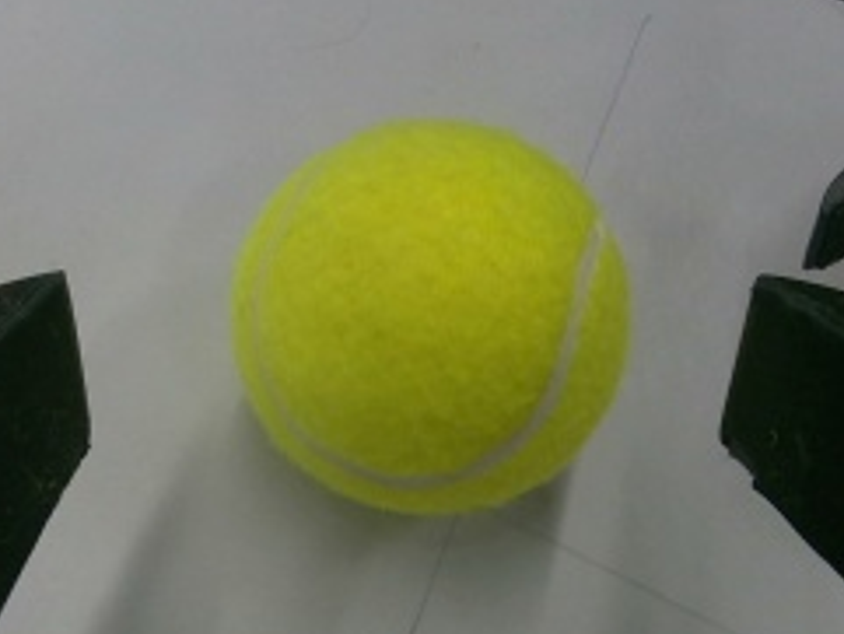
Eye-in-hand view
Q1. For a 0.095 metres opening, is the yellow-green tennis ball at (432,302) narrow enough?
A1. yes

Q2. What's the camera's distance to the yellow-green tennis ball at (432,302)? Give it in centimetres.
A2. about 10.3 centimetres

